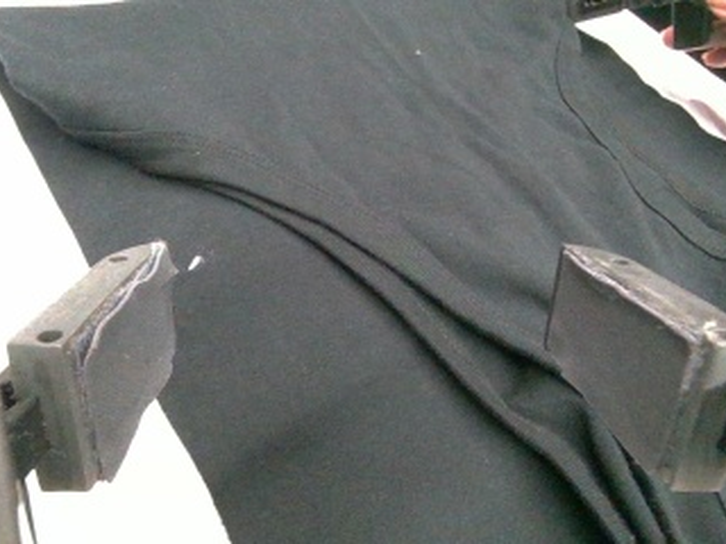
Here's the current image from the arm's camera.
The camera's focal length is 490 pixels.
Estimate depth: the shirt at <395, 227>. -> around 20.6 cm
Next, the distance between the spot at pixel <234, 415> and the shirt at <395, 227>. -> around 10.1 cm
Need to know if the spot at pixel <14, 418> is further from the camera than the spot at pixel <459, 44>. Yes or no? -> no
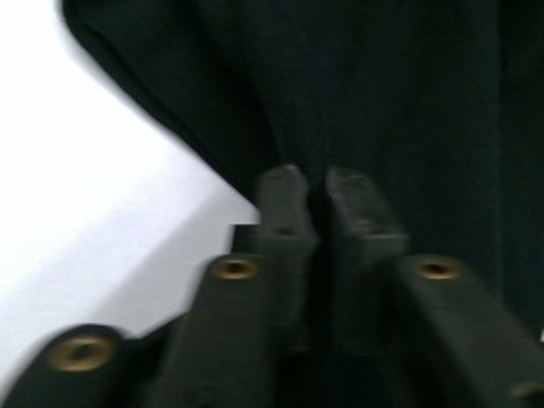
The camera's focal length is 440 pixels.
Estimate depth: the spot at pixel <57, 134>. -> around 13.6 cm
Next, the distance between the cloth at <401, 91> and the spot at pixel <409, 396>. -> around 10.6 cm
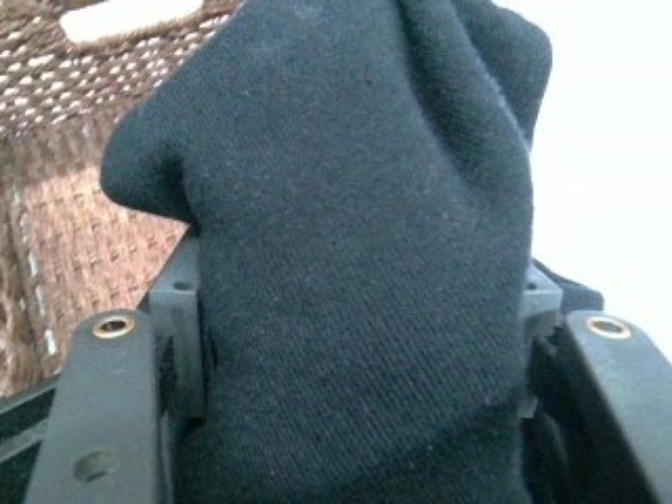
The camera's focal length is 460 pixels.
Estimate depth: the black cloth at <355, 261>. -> around 7.6 cm
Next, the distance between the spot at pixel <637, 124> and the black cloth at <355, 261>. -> around 41.2 cm
